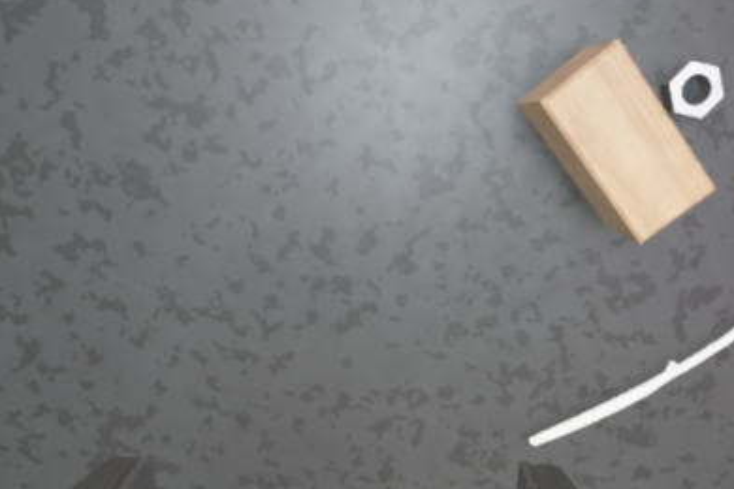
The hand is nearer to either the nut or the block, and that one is the block.
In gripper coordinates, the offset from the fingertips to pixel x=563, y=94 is 2.6 inches right, 2.5 inches up and 4.9 inches forward.
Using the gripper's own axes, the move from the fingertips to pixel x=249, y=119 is 2.1 inches left, 2.2 inches up and 6.5 inches forward.
